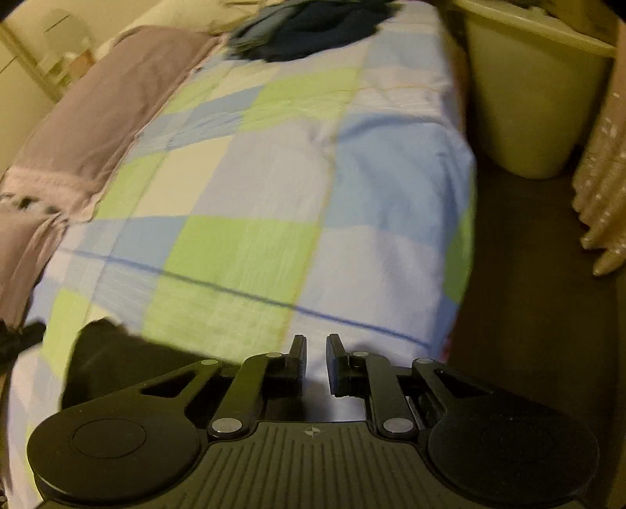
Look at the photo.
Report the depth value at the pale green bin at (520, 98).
0.472 m.
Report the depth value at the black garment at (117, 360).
0.211 m.
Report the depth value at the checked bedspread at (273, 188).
0.283 m.
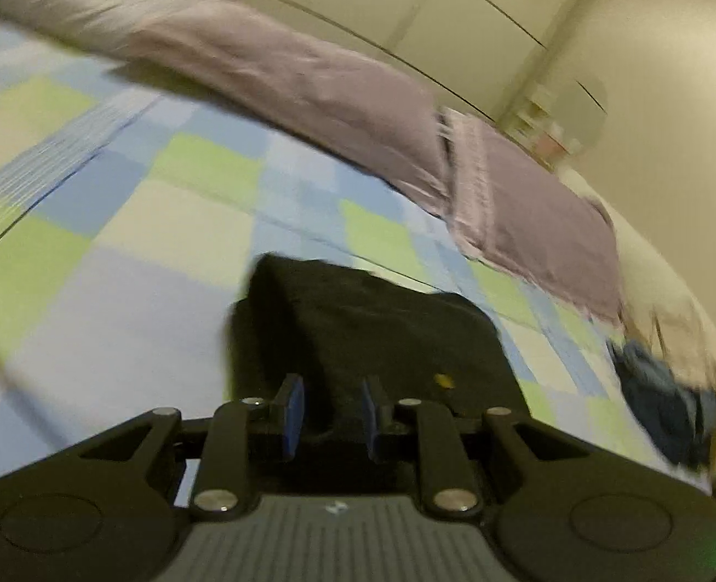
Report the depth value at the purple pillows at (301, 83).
0.712 m.
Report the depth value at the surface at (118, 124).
0.471 m.
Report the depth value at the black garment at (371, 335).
0.273 m.
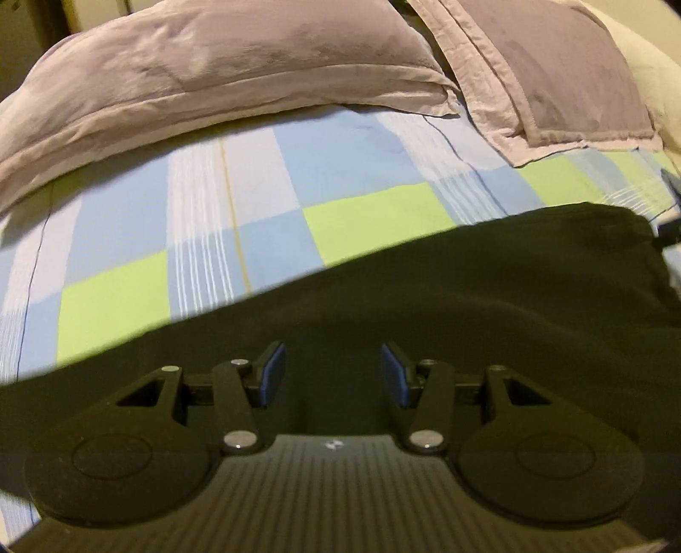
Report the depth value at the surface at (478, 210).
0.298 m.
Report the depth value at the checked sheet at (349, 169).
0.322 m.
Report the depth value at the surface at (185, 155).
0.340 m.
